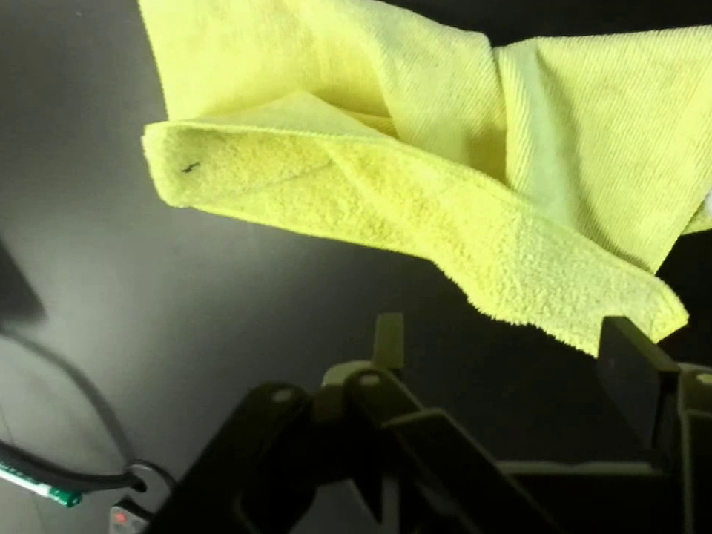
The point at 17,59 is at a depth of 37.7 cm.
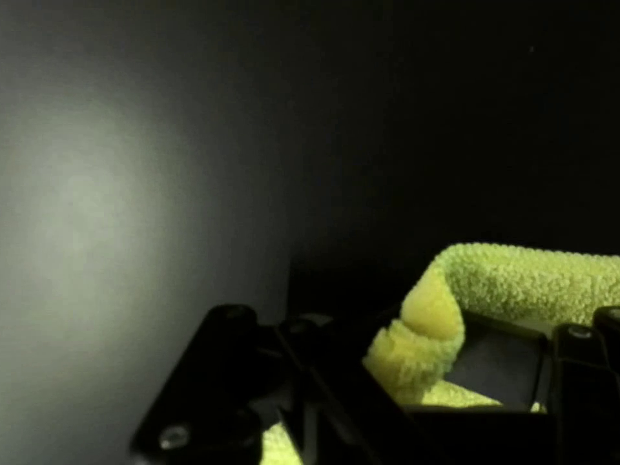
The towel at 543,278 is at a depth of 14.2 cm.
